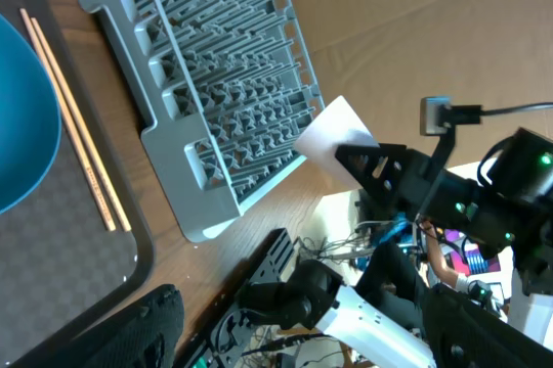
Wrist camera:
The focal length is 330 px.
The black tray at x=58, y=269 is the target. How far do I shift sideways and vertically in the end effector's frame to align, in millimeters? 230 left, then 137 down
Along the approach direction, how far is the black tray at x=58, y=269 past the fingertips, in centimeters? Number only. 17.2
